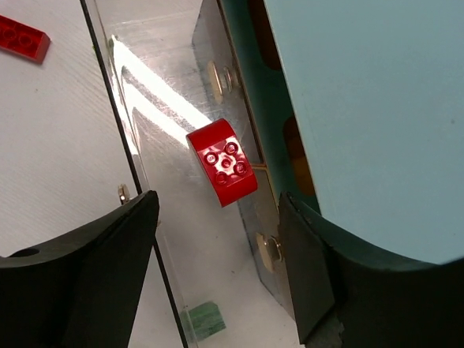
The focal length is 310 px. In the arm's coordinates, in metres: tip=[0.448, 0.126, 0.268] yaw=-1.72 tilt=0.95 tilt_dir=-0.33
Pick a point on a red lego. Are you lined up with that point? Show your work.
Red lego: pixel (4, 32)
Where the gripper would land if lowered vertically: (178, 184)
Error right in the picture ≈ -0.191 m
Error up in the picture ≈ 0.162 m
Picture right, in the arm's axes = (cos(yaw), sin(yaw)) = (cos(-1.72), sin(-1.72)) = (-0.149, -0.989)
Picture up, in the arm's axes = (-sin(yaw), cos(yaw)) = (0.989, -0.149)
Move = error right × picture right + error up × picture up = -0.191 × (-0.149, -0.989) + 0.162 × (0.989, -0.149) = (0.189, 0.165) m
Goal = tip + move = (0.448, 0.126) + (0.189, 0.165) = (0.637, 0.291) m
Distance to move = √(0.189² + 0.165²) = 0.251 m
Lined up (within 0.02 m)? 0.251 ≥ 0.02, so no
